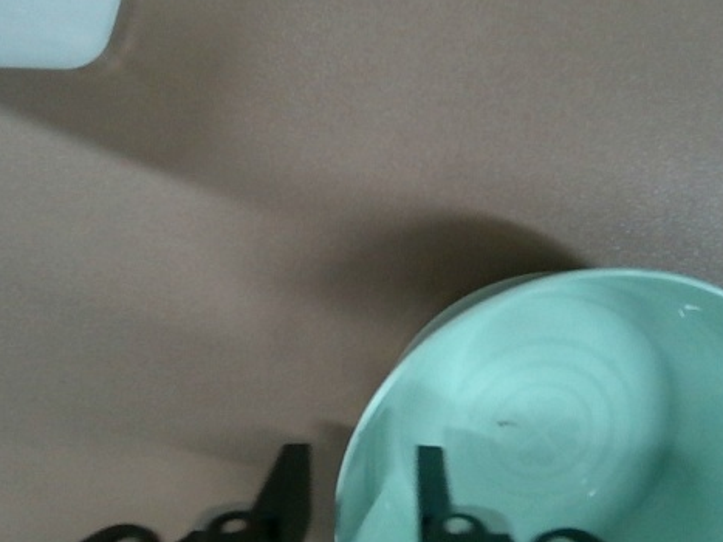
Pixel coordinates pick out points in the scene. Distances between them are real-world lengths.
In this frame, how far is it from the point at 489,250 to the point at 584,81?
5.1 cm

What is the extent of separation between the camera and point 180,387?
0.176 m

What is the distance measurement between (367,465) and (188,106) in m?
0.104

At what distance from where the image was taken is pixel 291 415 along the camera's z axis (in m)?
0.177

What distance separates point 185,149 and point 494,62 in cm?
8.4

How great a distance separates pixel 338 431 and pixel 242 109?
0.312 ft

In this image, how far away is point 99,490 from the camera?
183 millimetres

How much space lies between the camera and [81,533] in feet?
0.611

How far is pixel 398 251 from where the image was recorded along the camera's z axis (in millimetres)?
166

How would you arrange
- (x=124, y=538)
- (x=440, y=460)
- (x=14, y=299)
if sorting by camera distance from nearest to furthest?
(x=124, y=538) → (x=440, y=460) → (x=14, y=299)

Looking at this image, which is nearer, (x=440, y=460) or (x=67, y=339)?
(x=440, y=460)

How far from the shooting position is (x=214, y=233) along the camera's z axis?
0.543ft

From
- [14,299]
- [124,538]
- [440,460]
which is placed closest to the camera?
[124,538]

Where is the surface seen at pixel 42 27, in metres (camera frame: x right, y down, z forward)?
(-0.079, -0.060, 0.153)

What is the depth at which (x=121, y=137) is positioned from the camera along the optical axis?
0.160 m

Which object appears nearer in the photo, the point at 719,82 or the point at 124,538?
the point at 124,538

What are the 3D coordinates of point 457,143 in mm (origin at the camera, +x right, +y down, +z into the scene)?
(26, -34, 160)

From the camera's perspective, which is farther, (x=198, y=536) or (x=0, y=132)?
(x=0, y=132)

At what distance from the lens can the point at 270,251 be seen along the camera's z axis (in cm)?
16.6

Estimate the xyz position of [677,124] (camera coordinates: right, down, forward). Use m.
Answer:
(0.086, -0.040, 0.158)

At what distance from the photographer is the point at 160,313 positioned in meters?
0.171

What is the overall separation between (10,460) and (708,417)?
0.203 m

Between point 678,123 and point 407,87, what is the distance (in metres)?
0.074
